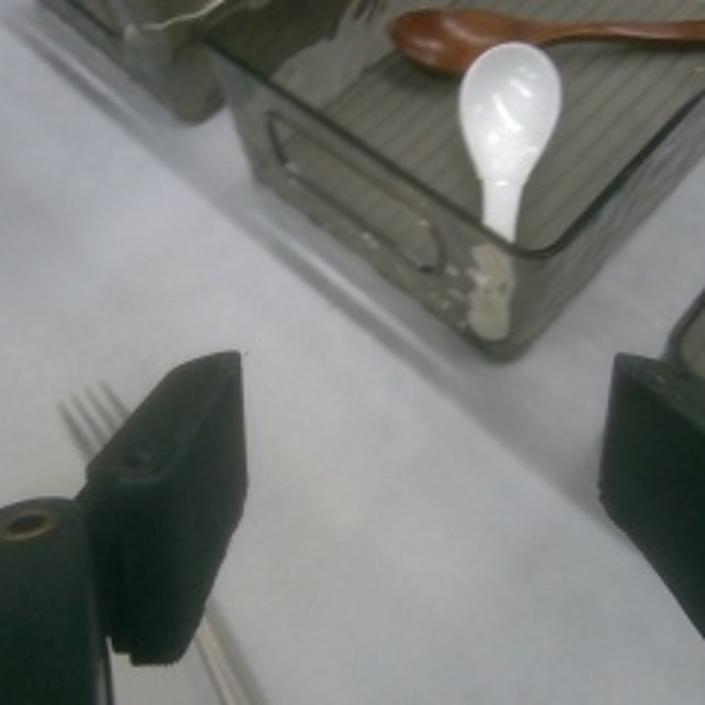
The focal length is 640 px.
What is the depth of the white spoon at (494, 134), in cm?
27.1
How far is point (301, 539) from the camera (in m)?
0.224
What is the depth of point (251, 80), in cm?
21.6
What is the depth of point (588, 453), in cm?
22.9
